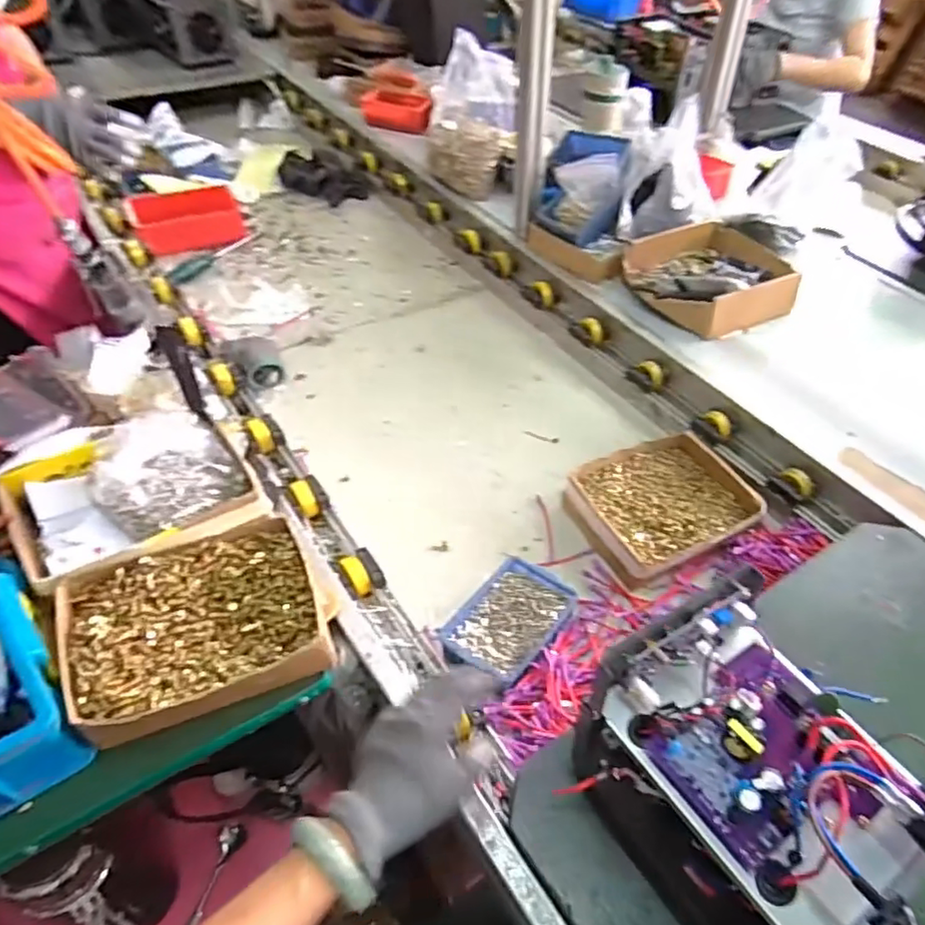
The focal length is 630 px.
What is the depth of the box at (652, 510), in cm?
85.4
